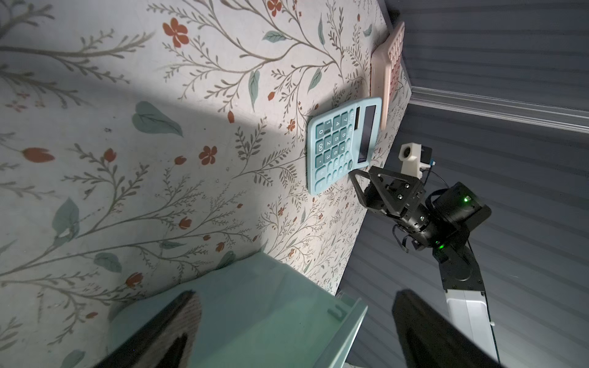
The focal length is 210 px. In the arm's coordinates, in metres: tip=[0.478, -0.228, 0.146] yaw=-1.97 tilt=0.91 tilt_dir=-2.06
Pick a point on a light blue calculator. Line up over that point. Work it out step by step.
Light blue calculator: at (341, 149)
Spot straight below the gripper: (167, 198)
Error right in the picture ≈ 0.241 m
Error up in the picture ≈ -0.032 m, after correcting for the viewing angle (in raw pixels, the point is above the landing spot)
Picture right, in the arm's axes = (cos(yaw), sin(yaw)) = (cos(-1.97), sin(-1.97)) = (-0.389, -0.921)
Picture up, in the arm's axes = (-sin(yaw), cos(yaw)) = (0.921, -0.389)
Move = error right × picture right + error up × picture up = 0.241 × (-0.389, -0.921) + (-0.032) × (0.921, -0.389) = (-0.123, -0.210) m
Target = tip + move = (0.478, -0.228) + (-0.123, -0.210) = (0.355, -0.438) m
Distance to move = √((-0.123)² + (-0.210)²) = 0.243 m
Lined up to begin with (within 0.02 m)? 0.243 ≥ 0.02, so no
